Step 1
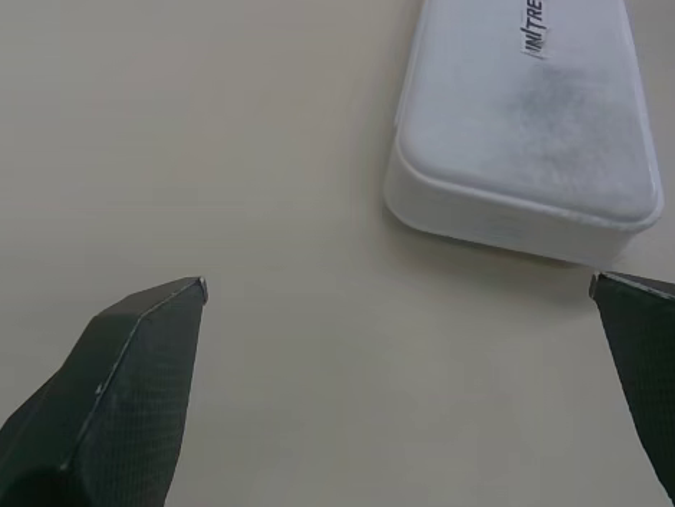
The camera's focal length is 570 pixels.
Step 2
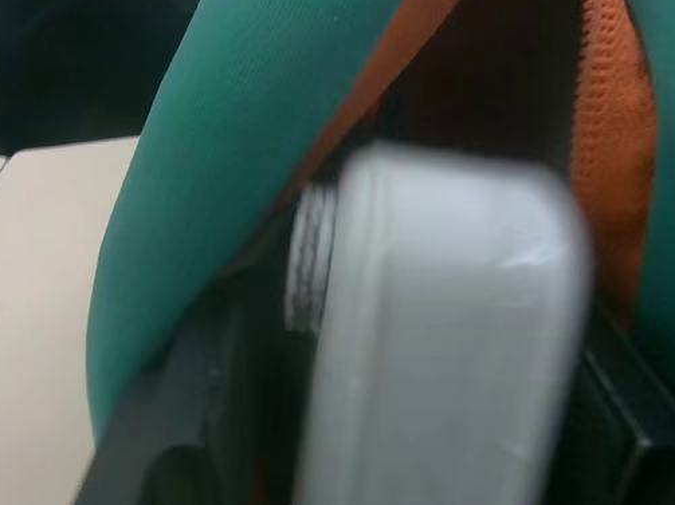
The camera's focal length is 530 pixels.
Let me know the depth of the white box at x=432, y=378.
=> 6 centimeters.
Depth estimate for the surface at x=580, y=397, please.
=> 6 centimeters.
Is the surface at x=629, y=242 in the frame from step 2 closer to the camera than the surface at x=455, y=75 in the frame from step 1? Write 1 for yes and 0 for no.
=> 1
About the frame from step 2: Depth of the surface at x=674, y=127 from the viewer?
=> 6 centimeters.
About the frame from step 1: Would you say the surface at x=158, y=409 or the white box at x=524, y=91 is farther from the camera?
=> The white box at x=524, y=91.
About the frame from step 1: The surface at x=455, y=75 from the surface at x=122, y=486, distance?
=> 17 centimeters.
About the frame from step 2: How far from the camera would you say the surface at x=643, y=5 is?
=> 7 centimeters.
